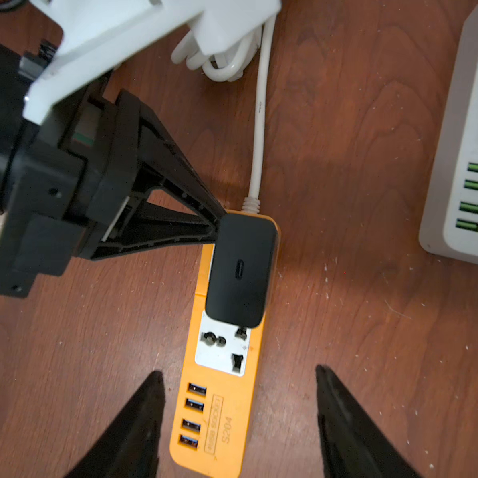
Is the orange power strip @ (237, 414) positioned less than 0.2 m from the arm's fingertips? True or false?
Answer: true
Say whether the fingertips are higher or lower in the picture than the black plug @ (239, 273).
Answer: lower
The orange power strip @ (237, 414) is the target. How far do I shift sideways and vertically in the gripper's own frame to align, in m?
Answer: 0.006 m to the left; 0.080 m down
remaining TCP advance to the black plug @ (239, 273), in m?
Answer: 0.040 m
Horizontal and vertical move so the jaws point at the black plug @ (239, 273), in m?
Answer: 0.004 m to the left; 0.019 m up
